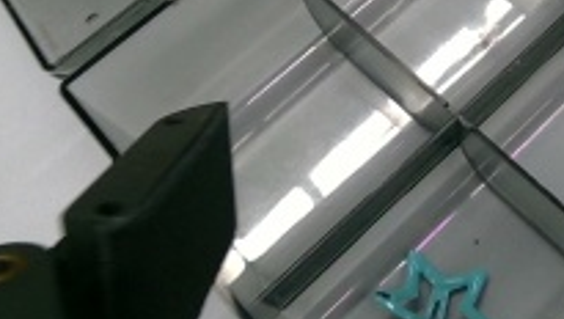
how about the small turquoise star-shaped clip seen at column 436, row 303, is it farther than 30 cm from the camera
No.
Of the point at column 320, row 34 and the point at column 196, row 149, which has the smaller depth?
The point at column 196, row 149.
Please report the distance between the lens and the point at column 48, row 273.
Around 6.6 cm.
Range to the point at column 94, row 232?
Around 6.5 cm.
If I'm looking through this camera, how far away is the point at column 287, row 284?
Around 14.0 cm.
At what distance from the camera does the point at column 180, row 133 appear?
Around 8.5 cm.
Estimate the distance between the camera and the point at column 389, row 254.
Around 15.0 cm.
